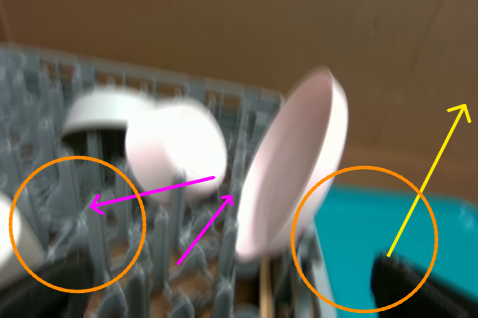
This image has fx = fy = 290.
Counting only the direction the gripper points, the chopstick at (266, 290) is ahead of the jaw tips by 0.11 meters.
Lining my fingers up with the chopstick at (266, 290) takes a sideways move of 0.03 meters to the right.
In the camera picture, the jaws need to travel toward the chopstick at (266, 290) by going down.
